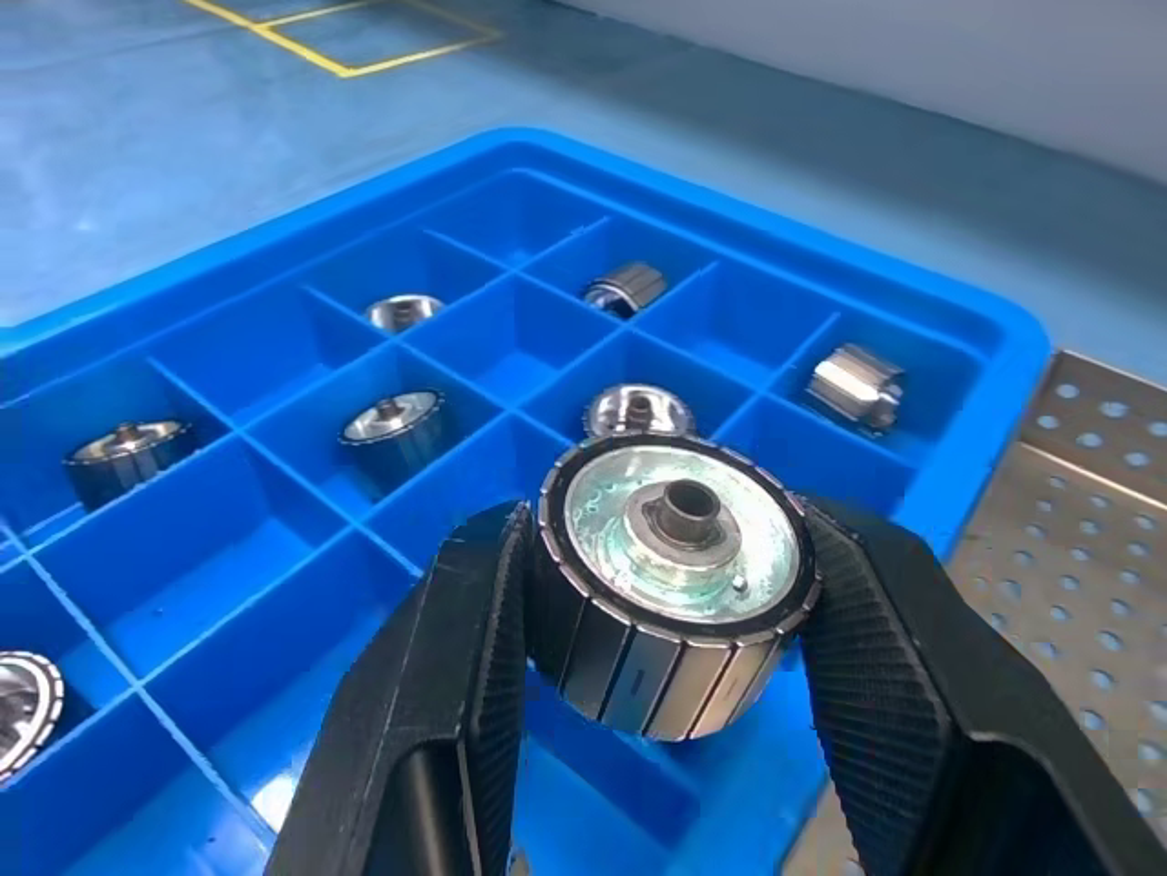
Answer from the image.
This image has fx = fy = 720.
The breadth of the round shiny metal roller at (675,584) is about 32 mm.
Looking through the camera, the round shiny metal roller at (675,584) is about 82 mm away.
